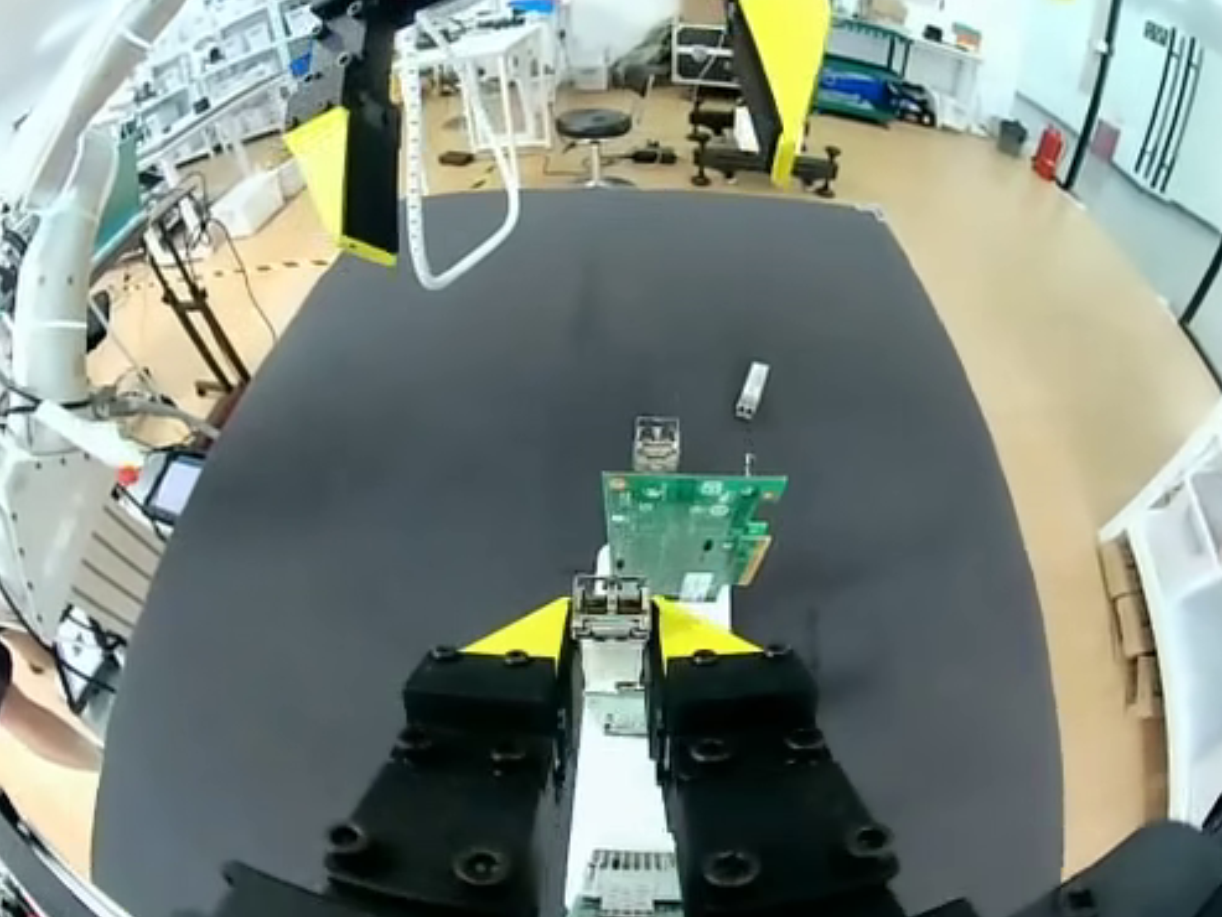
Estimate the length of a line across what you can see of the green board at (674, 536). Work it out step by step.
Actual size ≈ 6.8 cm
Opposite edges: (606, 534), (770, 539)
Apparent size = sqrt((770 - 606)^2 + (539 - 534)^2) = 164 px
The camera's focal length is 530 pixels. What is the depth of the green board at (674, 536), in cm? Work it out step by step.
Distance = focal length * actual size / apparent size = 530 * 6.8 / 164 = 22.0 cm
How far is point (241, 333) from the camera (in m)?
1.700
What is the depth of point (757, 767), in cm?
7.3
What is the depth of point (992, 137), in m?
3.263
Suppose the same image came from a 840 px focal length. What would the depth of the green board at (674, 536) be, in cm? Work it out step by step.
Distance = focal length * actual size / apparent size = 840 * 6.8 / 164 = 34.8 cm
